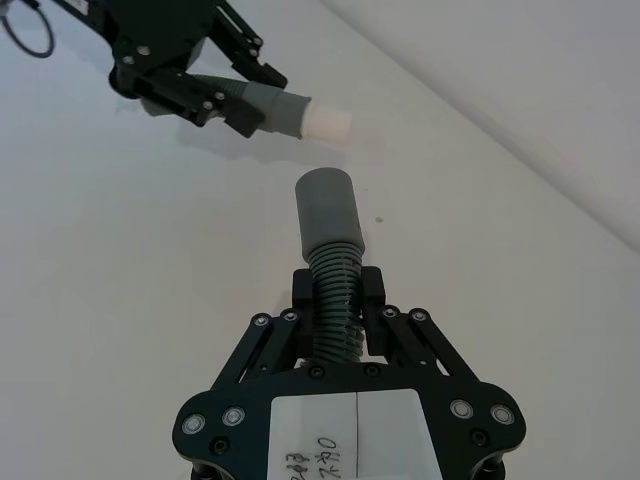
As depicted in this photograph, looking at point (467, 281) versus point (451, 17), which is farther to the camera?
point (451, 17)

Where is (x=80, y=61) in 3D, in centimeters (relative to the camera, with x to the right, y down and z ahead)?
(-20.7, -15.3, 33.3)

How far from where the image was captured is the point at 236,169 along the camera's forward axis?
0.947 feet

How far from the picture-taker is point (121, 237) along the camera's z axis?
9.96 inches

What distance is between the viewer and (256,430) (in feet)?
0.322

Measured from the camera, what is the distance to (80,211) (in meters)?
0.260

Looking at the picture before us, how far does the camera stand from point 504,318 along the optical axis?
0.246 meters

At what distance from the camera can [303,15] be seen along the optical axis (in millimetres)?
403

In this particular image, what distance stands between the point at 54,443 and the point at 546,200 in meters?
0.349

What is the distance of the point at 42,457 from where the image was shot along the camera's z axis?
191 mm

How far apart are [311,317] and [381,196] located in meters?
0.155

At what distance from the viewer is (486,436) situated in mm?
98

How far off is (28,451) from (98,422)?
3.2 centimetres

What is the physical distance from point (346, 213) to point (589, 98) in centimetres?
27.0

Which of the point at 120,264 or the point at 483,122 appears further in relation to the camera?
the point at 483,122

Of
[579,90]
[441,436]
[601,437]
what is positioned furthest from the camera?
[579,90]

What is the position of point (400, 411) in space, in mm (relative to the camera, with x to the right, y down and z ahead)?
(20, 44, 101)

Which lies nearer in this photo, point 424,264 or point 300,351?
point 300,351

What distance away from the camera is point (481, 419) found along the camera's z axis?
100 mm

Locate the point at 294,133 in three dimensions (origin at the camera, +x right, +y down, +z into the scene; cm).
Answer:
(-1.5, -5.9, 21.7)

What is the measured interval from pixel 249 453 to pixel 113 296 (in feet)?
0.581

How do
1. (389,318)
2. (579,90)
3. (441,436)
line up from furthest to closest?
(579,90) → (389,318) → (441,436)

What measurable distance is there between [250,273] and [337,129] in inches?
4.05
